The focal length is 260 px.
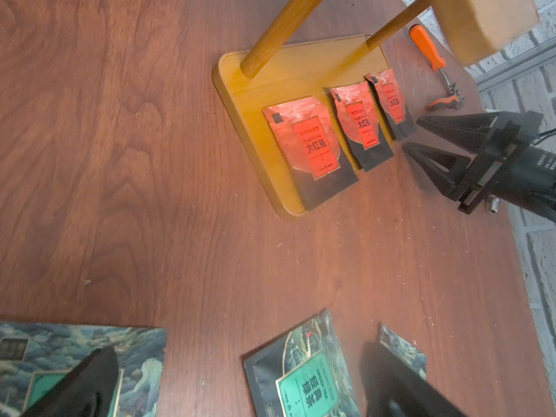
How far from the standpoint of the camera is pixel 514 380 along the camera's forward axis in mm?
458

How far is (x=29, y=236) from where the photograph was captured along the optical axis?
115 mm

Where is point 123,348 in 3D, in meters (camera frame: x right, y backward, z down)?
(-0.081, -0.128, 0.069)

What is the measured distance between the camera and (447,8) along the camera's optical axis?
0.11 metres

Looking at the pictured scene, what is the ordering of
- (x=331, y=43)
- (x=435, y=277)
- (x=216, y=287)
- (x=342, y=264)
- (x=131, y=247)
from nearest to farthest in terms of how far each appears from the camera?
1. (x=131, y=247)
2. (x=216, y=287)
3. (x=342, y=264)
4. (x=331, y=43)
5. (x=435, y=277)

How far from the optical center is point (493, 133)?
334 mm

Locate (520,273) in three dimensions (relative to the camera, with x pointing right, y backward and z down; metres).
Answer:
(0.470, -0.595, 0.119)

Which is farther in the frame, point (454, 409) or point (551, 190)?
point (551, 190)

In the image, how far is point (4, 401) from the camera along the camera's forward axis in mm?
96

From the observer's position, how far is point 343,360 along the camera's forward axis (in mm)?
231

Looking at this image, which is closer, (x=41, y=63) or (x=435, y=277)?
(x=41, y=63)

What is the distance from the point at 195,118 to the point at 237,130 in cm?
3.6

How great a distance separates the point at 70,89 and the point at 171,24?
0.312 feet

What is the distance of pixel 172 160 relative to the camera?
6.74 inches

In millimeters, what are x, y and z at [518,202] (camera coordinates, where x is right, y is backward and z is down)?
(273, -347, -7)

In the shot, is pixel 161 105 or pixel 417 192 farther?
pixel 417 192

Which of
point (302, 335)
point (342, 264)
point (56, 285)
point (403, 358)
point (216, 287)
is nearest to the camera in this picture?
point (56, 285)

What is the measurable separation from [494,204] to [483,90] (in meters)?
0.37

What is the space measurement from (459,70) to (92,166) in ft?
2.63

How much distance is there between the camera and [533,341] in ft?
1.81

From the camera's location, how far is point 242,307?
183 mm

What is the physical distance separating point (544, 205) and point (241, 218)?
33.7cm

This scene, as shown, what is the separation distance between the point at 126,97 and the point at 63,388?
155 mm
